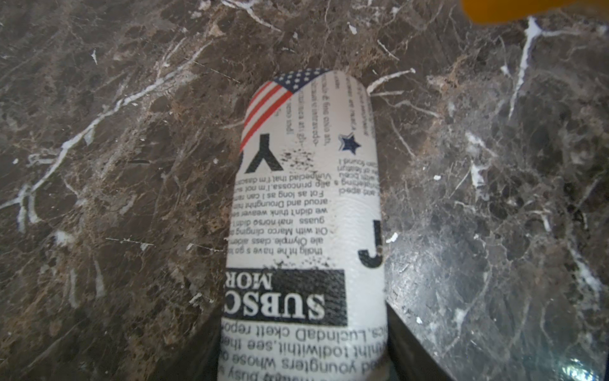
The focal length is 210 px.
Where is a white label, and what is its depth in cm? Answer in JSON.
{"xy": [305, 318], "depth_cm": 6.7}
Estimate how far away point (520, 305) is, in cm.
13.9
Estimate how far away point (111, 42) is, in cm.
19.6
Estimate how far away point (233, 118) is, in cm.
17.5
